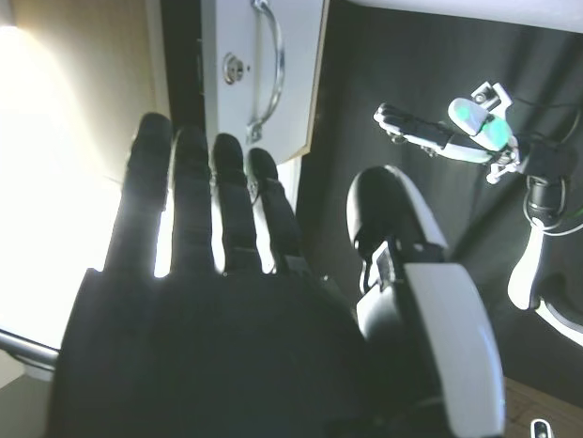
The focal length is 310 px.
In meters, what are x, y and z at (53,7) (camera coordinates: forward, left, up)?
(0.280, 0.207, 0.184)

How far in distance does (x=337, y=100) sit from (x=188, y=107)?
914 mm

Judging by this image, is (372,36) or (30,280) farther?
(372,36)

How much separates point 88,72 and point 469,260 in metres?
1.117

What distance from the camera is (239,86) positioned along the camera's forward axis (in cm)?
27.7

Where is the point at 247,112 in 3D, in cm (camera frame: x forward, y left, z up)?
(30.2, 4.1, 9.9)

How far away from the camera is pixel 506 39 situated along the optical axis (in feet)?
2.642

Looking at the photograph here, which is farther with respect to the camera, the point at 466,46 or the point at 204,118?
the point at 466,46

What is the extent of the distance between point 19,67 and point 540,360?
147.9 cm

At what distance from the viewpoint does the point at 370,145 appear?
108.2cm

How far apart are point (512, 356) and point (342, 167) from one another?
921mm

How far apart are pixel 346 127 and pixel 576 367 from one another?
3.665 feet

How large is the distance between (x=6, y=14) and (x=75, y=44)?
0.090 metres

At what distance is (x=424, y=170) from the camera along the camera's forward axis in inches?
40.05

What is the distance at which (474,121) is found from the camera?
0.428m

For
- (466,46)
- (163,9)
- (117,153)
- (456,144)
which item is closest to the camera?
(163,9)

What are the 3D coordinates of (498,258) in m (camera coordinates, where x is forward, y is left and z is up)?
(0.983, -0.673, -0.125)

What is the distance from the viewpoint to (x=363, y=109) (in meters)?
1.054

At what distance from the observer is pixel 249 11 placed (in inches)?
10.39

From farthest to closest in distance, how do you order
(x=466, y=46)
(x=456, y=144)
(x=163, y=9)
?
(x=466, y=46), (x=456, y=144), (x=163, y=9)

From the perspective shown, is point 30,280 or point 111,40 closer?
point 111,40

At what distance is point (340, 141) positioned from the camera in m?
1.131

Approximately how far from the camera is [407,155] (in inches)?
40.56
